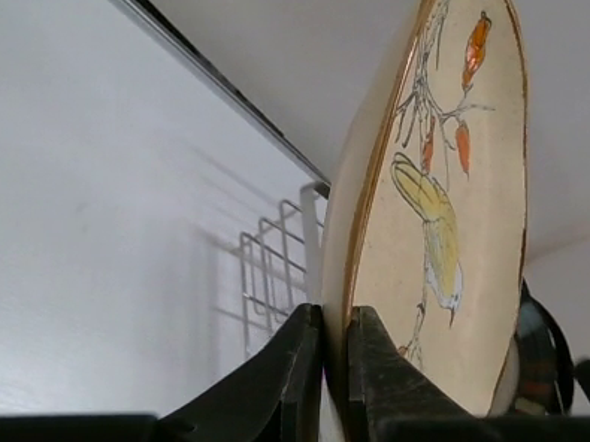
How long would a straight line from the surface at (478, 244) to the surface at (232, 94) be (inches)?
19.6 in.

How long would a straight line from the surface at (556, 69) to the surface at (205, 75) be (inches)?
16.4 in.

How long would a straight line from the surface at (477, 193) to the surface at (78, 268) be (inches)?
11.3 in.

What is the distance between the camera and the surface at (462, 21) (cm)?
19.0 cm.

